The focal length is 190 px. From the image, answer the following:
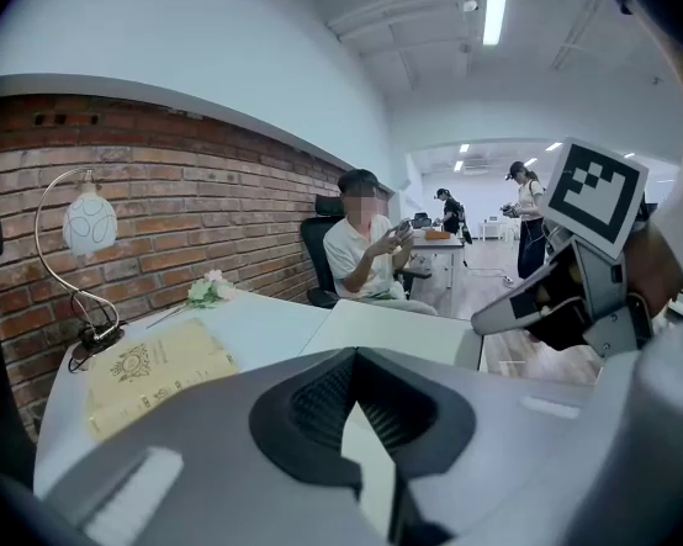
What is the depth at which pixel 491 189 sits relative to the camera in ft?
13.57

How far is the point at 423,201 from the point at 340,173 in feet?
15.53

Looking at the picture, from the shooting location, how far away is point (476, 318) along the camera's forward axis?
0.16 m

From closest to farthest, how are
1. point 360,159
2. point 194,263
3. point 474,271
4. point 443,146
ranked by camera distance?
point 194,263
point 360,159
point 443,146
point 474,271

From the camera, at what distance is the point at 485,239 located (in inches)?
183.78

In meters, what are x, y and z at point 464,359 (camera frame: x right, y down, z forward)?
(0.123, 0.091, 0.159)

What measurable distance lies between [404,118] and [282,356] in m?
3.50

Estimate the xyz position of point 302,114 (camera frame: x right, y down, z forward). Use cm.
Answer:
(-23.1, -86.8, 80.9)

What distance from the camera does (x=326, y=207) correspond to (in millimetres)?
1103

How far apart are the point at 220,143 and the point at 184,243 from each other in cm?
43.1

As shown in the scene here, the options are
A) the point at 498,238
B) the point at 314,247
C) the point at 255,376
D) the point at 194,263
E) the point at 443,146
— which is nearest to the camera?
the point at 255,376

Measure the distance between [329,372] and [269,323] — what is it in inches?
14.19

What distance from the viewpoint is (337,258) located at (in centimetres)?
91.4

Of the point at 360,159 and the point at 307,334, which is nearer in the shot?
the point at 307,334

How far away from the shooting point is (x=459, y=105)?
1.86 m

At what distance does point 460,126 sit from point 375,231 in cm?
276.8

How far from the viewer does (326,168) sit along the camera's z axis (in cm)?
127.2

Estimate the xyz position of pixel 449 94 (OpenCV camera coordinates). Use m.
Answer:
(1.649, -2.785, 1.853)

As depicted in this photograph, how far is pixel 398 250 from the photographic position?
1070 mm

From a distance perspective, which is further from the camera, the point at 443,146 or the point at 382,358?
the point at 443,146

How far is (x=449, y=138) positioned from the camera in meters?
2.14

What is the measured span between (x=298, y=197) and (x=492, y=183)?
19.612ft
